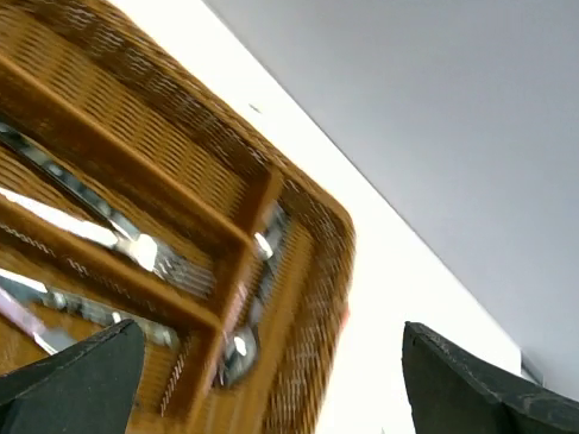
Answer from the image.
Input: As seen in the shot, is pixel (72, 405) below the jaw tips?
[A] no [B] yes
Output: [B]
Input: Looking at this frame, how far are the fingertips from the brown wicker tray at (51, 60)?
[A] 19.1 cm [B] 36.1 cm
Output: [B]
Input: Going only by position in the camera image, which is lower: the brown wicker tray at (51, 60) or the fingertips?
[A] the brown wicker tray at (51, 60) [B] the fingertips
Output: [B]
